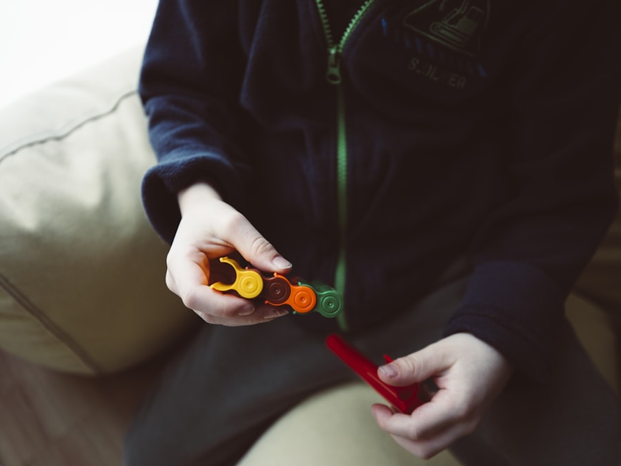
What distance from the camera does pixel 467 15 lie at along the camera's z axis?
1.51ft

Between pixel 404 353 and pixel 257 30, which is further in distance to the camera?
pixel 404 353

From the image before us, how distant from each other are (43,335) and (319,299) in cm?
40

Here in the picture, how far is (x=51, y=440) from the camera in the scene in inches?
29.1

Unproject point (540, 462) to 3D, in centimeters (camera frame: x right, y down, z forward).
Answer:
(24, 24, 51)

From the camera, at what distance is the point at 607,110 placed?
496 millimetres

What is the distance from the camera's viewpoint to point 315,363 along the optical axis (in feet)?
1.95

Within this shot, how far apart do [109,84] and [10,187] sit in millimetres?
178

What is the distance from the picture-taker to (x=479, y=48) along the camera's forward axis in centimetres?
48

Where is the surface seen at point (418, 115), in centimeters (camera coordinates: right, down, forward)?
(11, -12, 50)

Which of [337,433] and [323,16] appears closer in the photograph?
[323,16]

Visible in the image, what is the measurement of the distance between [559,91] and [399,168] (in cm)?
18

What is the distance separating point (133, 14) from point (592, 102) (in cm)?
60

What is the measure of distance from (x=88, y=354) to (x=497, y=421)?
51cm

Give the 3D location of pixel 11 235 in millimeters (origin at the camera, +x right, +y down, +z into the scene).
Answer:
(-305, 2, 488)

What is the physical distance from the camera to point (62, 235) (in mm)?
513

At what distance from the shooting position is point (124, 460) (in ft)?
2.17

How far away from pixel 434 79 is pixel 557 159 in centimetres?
16

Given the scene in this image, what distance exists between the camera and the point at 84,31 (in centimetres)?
68

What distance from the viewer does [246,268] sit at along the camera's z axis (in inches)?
14.4
